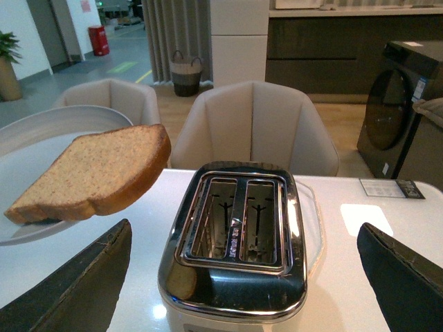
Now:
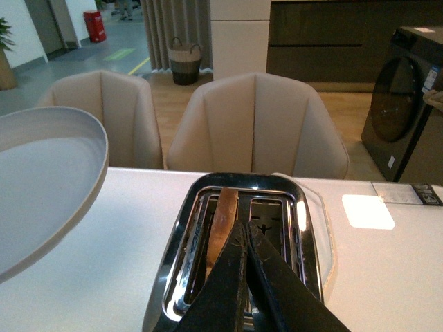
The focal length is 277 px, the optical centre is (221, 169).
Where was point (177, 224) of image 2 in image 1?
[184, 200]
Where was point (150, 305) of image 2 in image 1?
[165, 256]
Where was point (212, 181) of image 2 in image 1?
[214, 167]
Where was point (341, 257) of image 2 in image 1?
[330, 242]
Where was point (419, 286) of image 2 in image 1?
hidden
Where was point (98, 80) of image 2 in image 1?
[108, 88]
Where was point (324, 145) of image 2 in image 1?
[316, 146]
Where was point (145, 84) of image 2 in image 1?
[151, 91]
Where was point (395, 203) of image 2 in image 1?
[380, 196]
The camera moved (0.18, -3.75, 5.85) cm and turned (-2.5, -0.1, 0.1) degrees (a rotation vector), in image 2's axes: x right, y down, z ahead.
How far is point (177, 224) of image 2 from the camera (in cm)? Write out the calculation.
Match in image 1: (184, 200)
Lens distortion: small
Corrected for the turn = (184, 200) rotated by (2.5, 0.1, -0.1) degrees = (185, 188)
Shift in y = 188 - 224 = -36 px
Pixels from centre = 188 - 169 = 19 px
Depth = (focal length * move down - pixels from centre * move ahead) / shift = (277 * (-3.75) - 19 * 5.85) / (-36) = (-1038.75 - 111.15) / (-36) = -1149.9 / (-36) = 31.9 cm
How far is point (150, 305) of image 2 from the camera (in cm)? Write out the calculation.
Match in image 1: (165, 256)
Lens distortion: small
Corrected for the turn = (165, 256) rotated by (2.5, 0.1, -0.1) degrees = (166, 243)
Shift in y = 243 - 305 = -62 px
Pixels from centre = 243 - 169 = 74 px
Depth = (focal length * move down - pixels from centre * move ahead) / shift = (277 * (-3.75) - 74 * 5.85) / (-62) = (-1038.75 - 432.9) / (-62) = -1471.65 / (-62) = 23.7 cm
